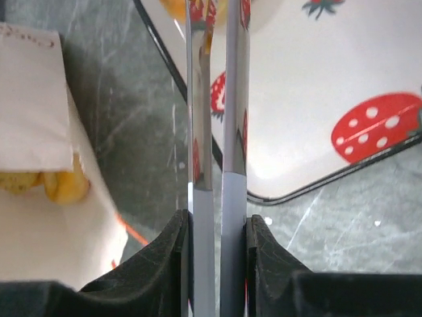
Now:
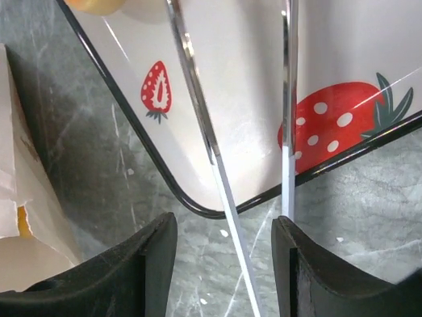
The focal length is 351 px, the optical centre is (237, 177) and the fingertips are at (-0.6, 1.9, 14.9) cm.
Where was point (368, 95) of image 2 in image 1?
[413, 102]
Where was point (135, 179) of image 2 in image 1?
[185, 173]
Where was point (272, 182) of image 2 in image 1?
[321, 173]
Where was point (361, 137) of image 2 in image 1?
[406, 135]
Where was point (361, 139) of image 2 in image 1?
[406, 137]
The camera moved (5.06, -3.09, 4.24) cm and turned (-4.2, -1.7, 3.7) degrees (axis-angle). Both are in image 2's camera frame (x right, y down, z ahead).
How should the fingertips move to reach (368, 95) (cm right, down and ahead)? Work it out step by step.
Match in image 1: (413, 102)
Lens distortion: small
Corrected for the turn = (413, 102) rotated by (4.2, 1.7, -3.7) degrees = (424, 61)
Shift in x = 424 - 368 = 56 px
Pixels from centre = 424 - 237 = 187 px
Depth = (focal length * move right - pixels from centre * move ahead) / shift = (351 * 5.06 - 187 * 4.24) / 56 = (1776.06 - 792.88) / 56 = 983.18 / 56 = 17.6 cm
Right of the camera = (x - centre x) * depth / focal length = (368 - 237) * 17.6 / 351 = 6.6 cm
Down from the camera = (y - centre y) * depth / focal length = (95 - 177) * 17.6 / 351 = -4.1 cm
From the fingertips = (right, down, depth) - fingertips = (6.6, -4.1, 17.6) - (-0.6, 1.9, 14.9) = (7.2, -6.0, 2.7) cm
Between the fingers? no
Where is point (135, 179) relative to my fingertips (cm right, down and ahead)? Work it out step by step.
Match in image 1: (185, 173)
Lens distortion: small
Corrected for the turn = (185, 173) rotated by (4.2, 1.7, -3.7) degrees = (194, 150)
Shift in x = 194 - 135 = 59 px
Pixels from centre = 194 - 237 = -43 px
Depth = (focal length * move right - pixels from centre * move ahead) / shift = (351 * 5.06 - (-43) * 4.24) / 59 = (1776.06 - (-182.32)) / 59 = 1958.38 / 59 = 33.2 cm
Right of the camera = (x - centre x) * depth / focal length = (135 - 237) * 33.2 / 351 = -9.6 cm
Down from the camera = (y - centre y) * depth / focal length = (179 - 177) * 33.2 / 351 = 0.2 cm
From the fingertips = (right, down, depth) - fingertips = (-9.6, 0.2, 33.2) - (-0.6, 1.9, 14.9) = (-9.0, -1.7, 18.3) cm
Between the fingers? no
